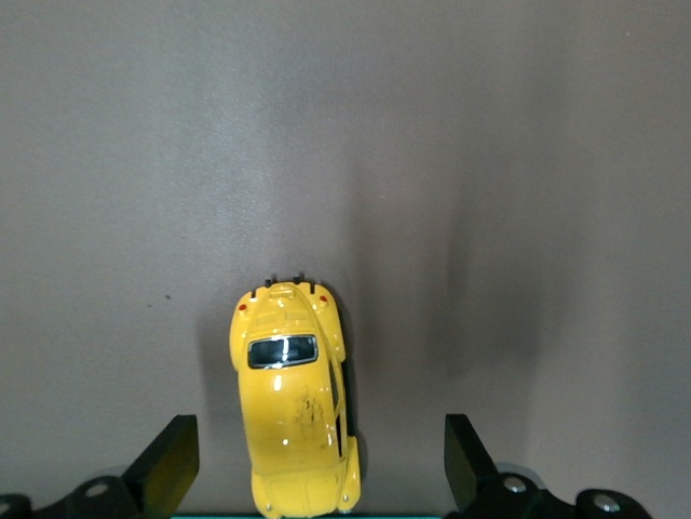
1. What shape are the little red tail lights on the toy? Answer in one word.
Round
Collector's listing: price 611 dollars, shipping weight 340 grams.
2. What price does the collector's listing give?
611 dollars
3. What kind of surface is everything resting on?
A plain, smooth grey surface
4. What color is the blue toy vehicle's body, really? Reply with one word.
Yellow
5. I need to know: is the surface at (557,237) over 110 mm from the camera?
yes
